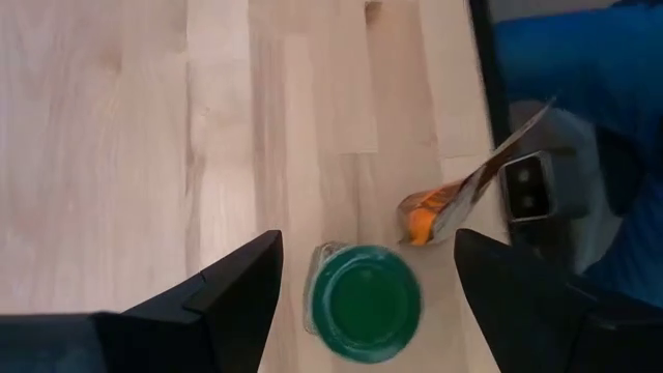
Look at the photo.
Question: From the tips of the fingers, how far is it to the green-lidded jar at (365, 303)?
Answer: 1.0 inches.

